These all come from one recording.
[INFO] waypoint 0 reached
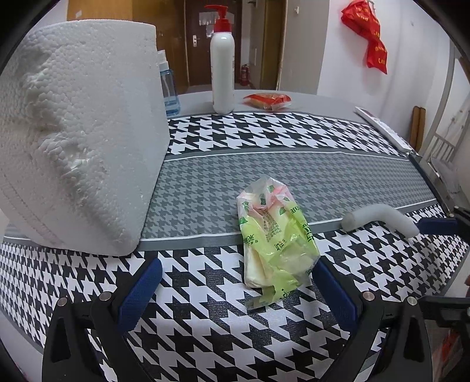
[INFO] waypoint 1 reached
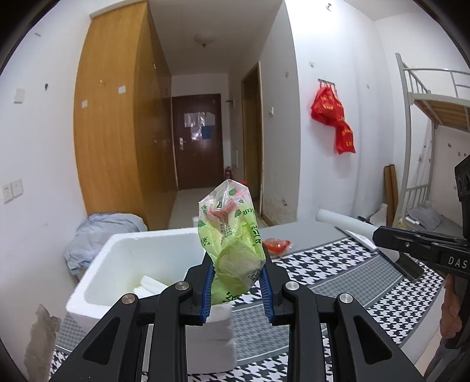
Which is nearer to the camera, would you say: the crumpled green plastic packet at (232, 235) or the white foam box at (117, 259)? the crumpled green plastic packet
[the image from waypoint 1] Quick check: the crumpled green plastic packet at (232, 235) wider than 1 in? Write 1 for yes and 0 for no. 1
